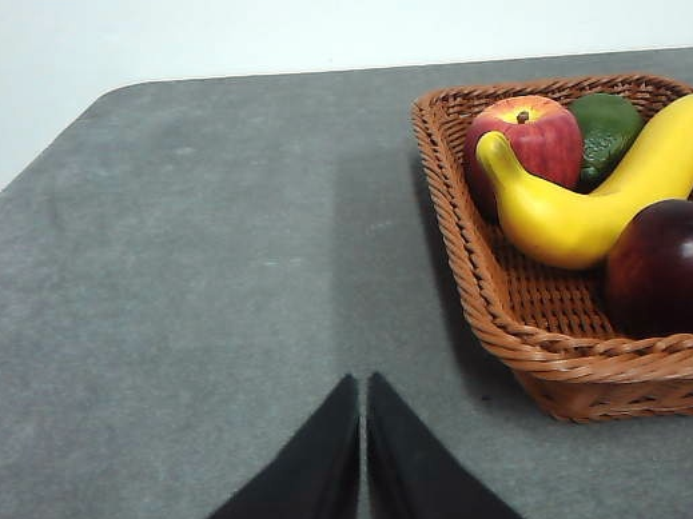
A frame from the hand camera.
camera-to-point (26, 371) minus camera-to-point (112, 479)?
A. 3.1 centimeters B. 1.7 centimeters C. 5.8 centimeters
C
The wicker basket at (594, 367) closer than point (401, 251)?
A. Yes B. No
A
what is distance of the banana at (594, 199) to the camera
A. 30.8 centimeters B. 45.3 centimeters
A
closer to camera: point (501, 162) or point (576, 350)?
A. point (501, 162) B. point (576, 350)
B
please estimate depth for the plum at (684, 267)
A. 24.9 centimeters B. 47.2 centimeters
A
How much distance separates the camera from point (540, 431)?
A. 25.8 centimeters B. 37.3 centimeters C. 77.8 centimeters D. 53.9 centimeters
A
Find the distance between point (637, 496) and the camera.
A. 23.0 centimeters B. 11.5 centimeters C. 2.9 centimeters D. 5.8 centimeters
A
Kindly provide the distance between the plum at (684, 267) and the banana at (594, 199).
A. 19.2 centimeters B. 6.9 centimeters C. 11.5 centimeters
B
